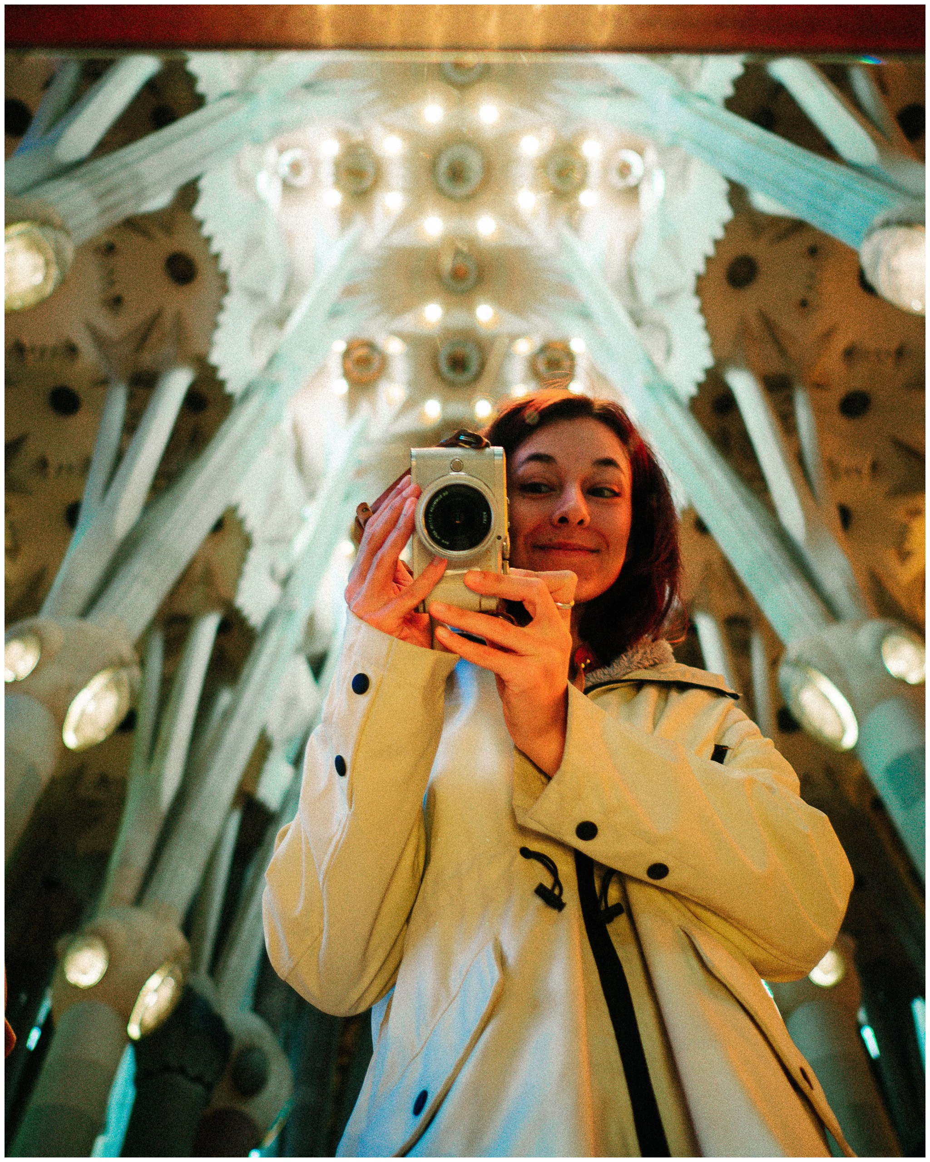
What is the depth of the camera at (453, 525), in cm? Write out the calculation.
Edges: (477, 436), (477, 611)
Real size ≈ 12.3 cm
Size in the image = 611 - 436 = 175 px
Focal length ≈ 1030 px
Distance from the camera = focal length · real size / size in the image = 1030 · 12.3 / 175 = 72.4 cm
